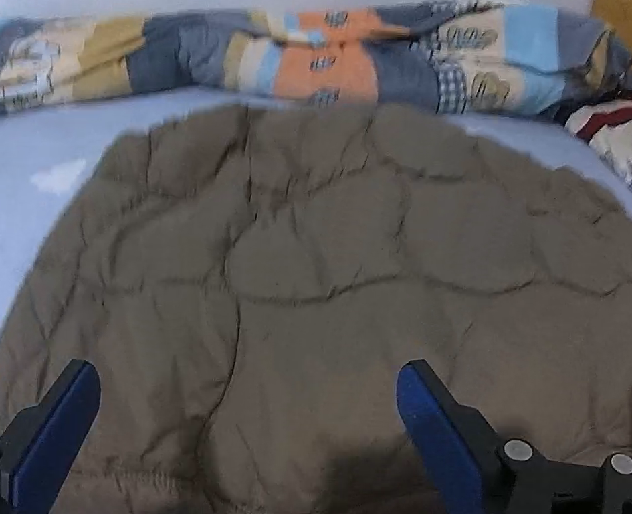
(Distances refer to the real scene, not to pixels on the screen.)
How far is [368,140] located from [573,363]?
0.195 meters

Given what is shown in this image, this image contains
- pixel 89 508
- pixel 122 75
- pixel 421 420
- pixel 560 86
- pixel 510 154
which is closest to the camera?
pixel 421 420

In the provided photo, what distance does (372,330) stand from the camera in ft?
0.586

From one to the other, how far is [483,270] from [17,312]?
0.249 meters

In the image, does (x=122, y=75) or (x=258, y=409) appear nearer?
(x=258, y=409)

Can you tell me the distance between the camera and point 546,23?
2.101 feet

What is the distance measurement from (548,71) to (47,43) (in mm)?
989

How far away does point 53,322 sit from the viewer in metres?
0.174

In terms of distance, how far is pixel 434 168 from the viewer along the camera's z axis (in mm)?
266

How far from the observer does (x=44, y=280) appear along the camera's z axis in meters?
0.194

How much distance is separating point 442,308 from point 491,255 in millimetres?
52

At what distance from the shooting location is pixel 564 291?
21.0 centimetres

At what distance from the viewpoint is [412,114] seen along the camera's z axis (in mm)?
302

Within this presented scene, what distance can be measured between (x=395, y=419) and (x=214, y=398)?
0.076 metres

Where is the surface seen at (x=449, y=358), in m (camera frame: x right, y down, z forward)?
(0.060, 0.044, 0.171)

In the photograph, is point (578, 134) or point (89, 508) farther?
point (578, 134)

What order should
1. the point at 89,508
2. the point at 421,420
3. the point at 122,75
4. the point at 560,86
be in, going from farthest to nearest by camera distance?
the point at 560,86 > the point at 122,75 > the point at 89,508 > the point at 421,420

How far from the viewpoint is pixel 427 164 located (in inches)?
10.55

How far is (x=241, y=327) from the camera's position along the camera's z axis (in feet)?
0.610

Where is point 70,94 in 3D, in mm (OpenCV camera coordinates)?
(-426, -293, 593)

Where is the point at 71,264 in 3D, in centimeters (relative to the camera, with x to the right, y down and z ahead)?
(-13.8, 0.5, 20.4)

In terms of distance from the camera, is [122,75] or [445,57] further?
[445,57]

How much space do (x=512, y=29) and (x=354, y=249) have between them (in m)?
0.747
